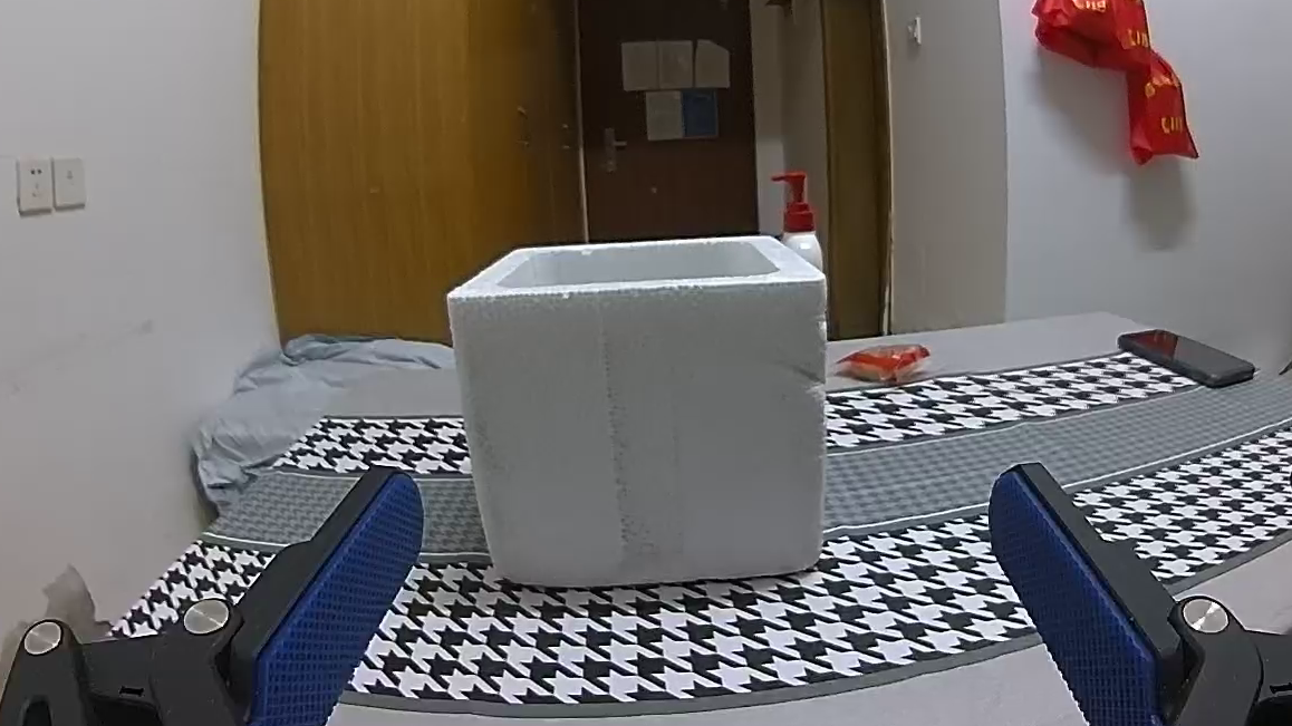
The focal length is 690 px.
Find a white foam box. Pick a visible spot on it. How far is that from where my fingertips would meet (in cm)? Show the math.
Where the fingertips would meet: at (702, 448), depth ≈ 13.1 cm
White foam box: at (644, 419), depth ≈ 32.0 cm
Ahead = object depth − fingertip depth = 32.0 − 13.1 = 18.9 cm
Right of the fingertips ≈ -2.8 cm
Down from the fingertips ≈ 3.7 cm
Straight-line distance = √(ahead² + right² + down²) = √(18.9² + (-2.8)² + 3.7²) = 19.5 cm
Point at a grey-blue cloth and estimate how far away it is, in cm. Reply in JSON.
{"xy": [298, 397], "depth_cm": 127.8}
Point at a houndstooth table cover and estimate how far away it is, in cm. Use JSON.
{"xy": [923, 620], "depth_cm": 29.2}
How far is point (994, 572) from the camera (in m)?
0.32
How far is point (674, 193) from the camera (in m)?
4.15
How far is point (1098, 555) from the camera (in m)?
0.08
